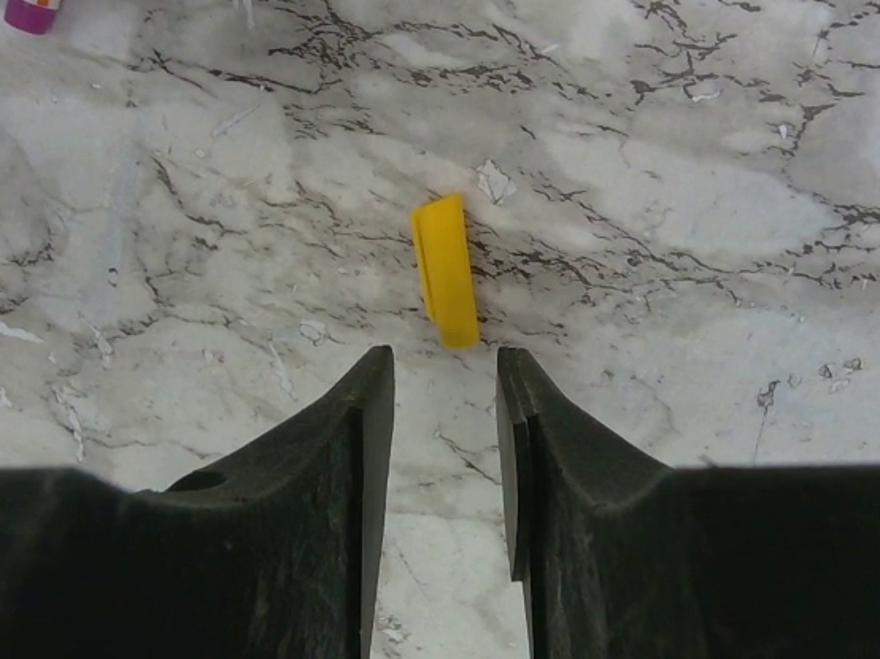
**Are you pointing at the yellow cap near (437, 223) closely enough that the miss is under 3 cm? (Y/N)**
Y.

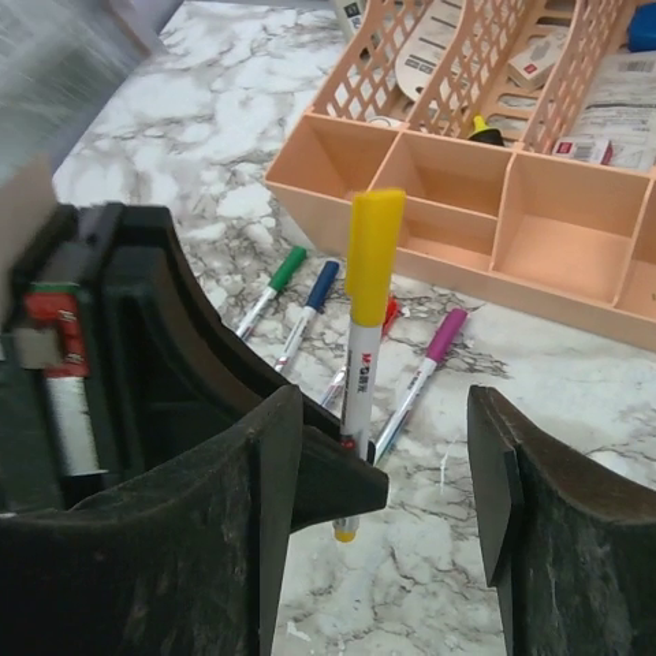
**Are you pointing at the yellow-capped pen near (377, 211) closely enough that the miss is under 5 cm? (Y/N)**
Y.

